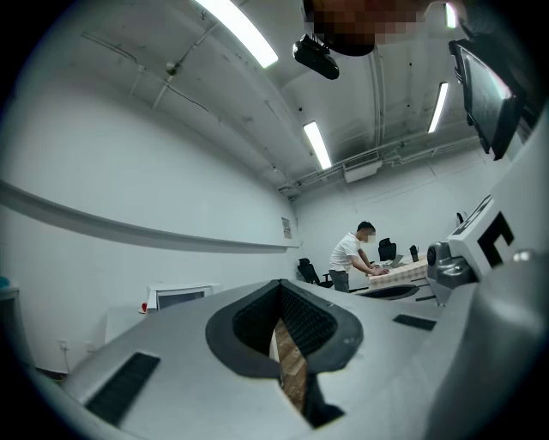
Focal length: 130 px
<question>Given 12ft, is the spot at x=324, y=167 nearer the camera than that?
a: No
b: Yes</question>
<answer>b</answer>
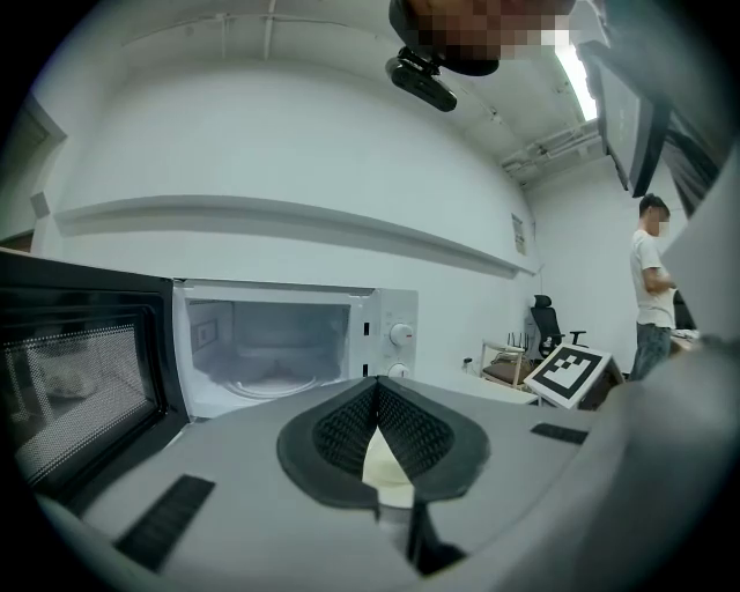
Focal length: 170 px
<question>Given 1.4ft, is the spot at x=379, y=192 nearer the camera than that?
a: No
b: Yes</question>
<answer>a</answer>
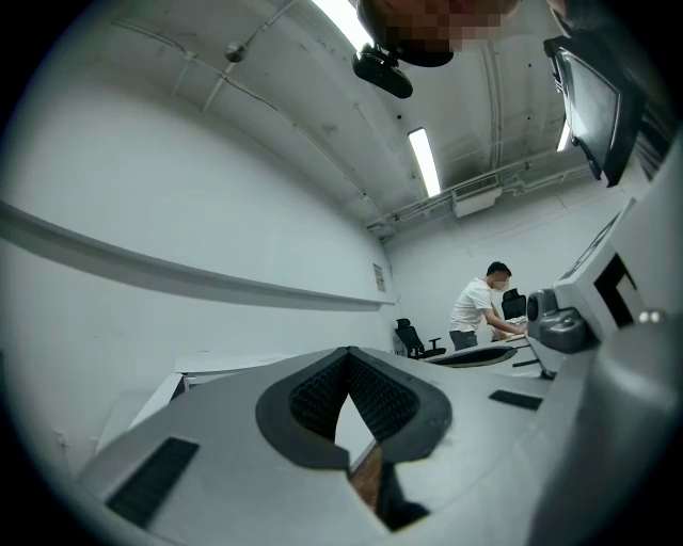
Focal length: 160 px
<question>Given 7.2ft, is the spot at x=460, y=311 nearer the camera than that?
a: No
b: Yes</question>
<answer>b</answer>
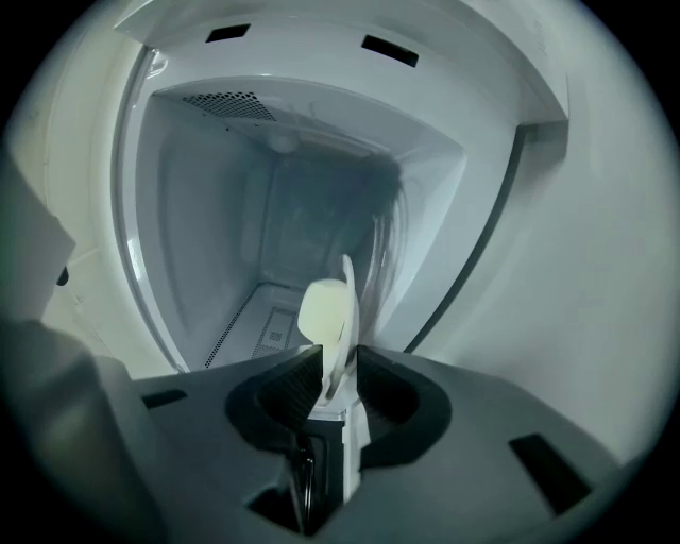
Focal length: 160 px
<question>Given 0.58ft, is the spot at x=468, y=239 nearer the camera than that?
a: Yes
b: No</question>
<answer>a</answer>
